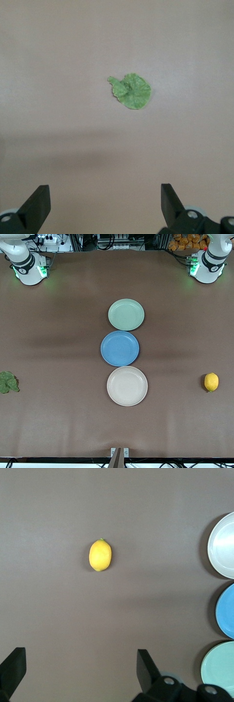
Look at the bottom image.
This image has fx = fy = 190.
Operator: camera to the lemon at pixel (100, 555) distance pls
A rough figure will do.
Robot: 52 centimetres
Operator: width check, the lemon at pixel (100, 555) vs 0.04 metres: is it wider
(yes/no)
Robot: yes
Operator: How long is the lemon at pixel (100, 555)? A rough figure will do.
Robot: 9 centimetres
